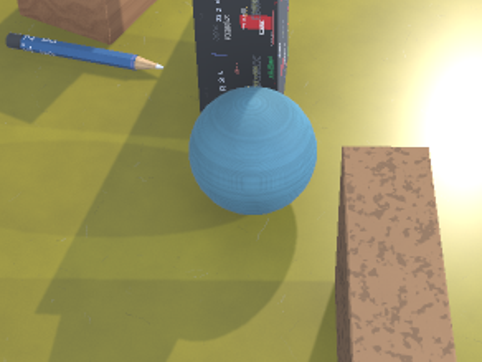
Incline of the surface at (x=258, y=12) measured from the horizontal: 90 degrees
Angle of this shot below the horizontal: 45 degrees
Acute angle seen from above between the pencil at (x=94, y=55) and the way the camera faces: 71 degrees
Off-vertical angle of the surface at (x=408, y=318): 90 degrees
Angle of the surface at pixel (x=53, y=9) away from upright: 0 degrees
